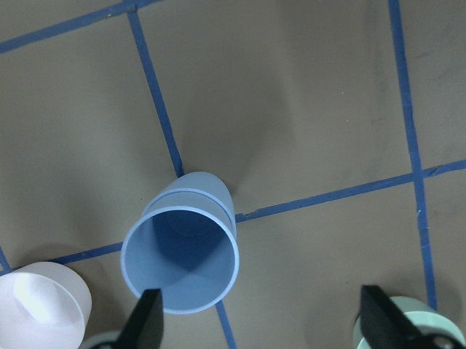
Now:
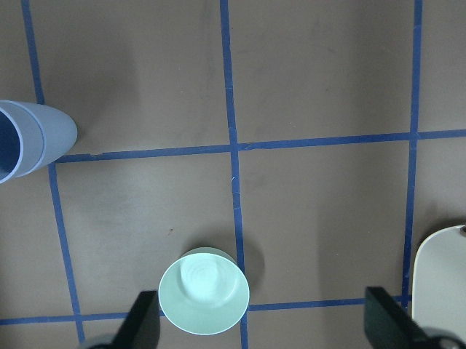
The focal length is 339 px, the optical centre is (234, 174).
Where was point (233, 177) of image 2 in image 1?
[418, 210]
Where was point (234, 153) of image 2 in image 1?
[418, 182]
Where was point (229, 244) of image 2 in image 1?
[418, 288]
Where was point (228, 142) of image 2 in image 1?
[409, 171]
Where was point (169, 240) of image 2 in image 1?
[345, 294]
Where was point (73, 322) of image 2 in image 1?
out of view
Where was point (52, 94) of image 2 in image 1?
[190, 154]
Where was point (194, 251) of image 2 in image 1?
hidden
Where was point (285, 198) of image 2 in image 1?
out of view
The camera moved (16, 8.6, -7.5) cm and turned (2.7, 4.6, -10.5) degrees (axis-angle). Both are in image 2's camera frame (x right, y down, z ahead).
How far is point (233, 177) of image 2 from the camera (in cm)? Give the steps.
Same point in image 1: (418, 210)
Lens distortion: small
With the camera's turn undone = (418, 210) rotated by (-2.7, -4.6, 10.5) degrees = (375, 254)
Shift in x = 375 - 233 = 142 px
Pixels from centre = 375 - 234 = 141 px
Depth = (focal length * move right - pixels from centre * move ahead) / shift = (339 * 16 - 141 * (-7.5)) / 142 = (5424 - (-1057.5)) / 142 = 6481.5 / 142 = 45.6 cm
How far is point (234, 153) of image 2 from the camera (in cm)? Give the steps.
Same point in image 1: (418, 182)
Lens distortion: small
With the camera's turn undone = (418, 182) rotated by (-2.7, -4.6, 10.5) degrees = (379, 227)
Shift in x = 379 - 234 = 145 px
Pixels from centre = 379 - 234 = 145 px
Depth = (focal length * move right - pixels from centre * move ahead) / shift = (339 * 16 - 145 * (-7.5)) / 145 = (5424 - (-1087.5)) / 145 = 6511.5 / 145 = 44.9 cm
